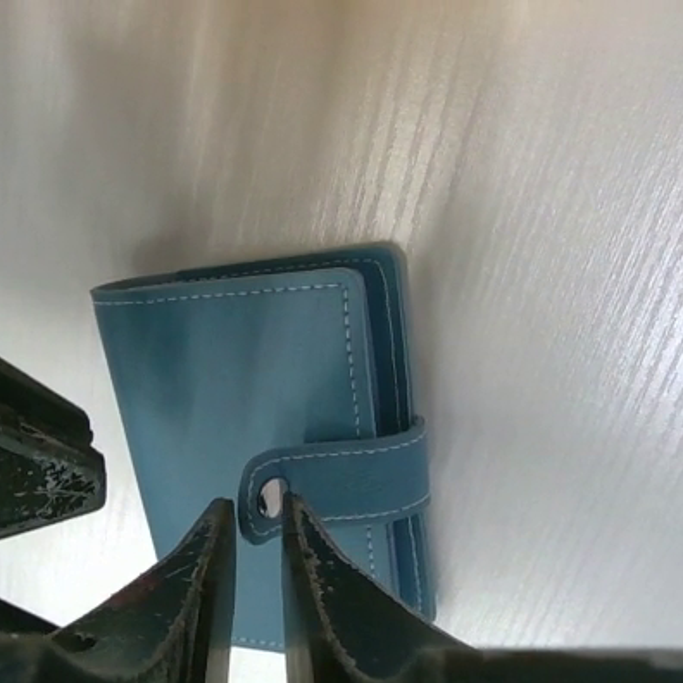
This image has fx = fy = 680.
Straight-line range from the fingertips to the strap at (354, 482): 2.6 centimeters.
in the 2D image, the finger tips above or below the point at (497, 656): Above.
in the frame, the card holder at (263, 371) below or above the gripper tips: Above.
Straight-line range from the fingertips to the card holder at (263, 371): 3.4 centimeters.
